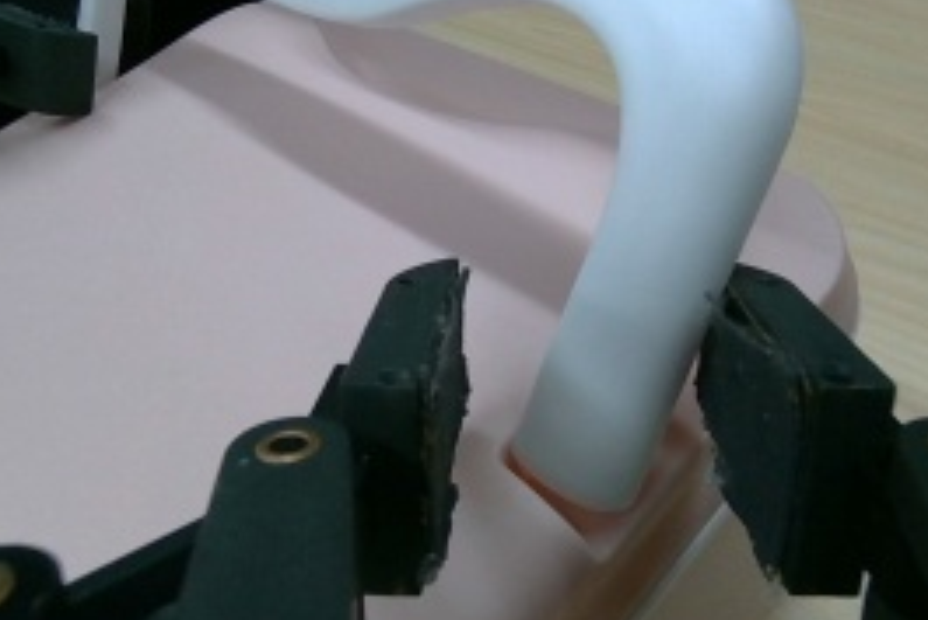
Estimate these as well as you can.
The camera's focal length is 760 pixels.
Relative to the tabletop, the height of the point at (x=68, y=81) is 166 mm.
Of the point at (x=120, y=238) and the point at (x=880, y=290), the point at (x=880, y=290) is lower.
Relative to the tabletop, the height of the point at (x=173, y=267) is 149 mm.
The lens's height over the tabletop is 251 mm.
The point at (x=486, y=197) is 145 mm above the tabletop.
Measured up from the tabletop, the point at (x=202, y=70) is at 153 mm.
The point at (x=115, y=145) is 153 mm above the tabletop.
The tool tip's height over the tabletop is 164 mm.
